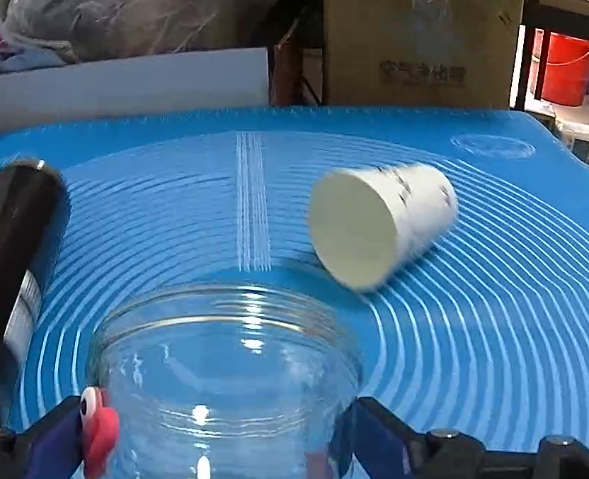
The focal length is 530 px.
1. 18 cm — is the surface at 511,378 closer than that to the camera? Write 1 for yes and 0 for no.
0
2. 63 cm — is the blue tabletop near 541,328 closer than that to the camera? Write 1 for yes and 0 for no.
1
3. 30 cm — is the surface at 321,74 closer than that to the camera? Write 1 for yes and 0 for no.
0
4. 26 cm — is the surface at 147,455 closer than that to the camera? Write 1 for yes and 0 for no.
1
